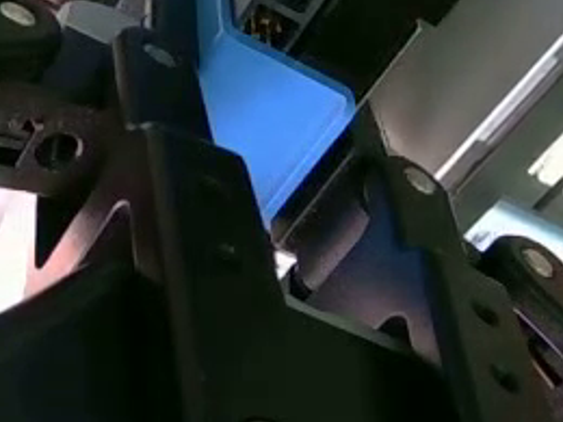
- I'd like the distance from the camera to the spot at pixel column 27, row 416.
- 6.8 centimeters
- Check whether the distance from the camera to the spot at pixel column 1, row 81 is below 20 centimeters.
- Yes
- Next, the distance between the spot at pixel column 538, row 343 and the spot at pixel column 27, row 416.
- 7.4 centimeters
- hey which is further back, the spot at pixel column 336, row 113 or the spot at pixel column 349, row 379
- The spot at pixel column 336, row 113
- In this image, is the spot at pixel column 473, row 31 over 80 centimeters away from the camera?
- No
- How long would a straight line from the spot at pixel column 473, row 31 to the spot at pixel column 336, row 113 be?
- 30.3 centimeters
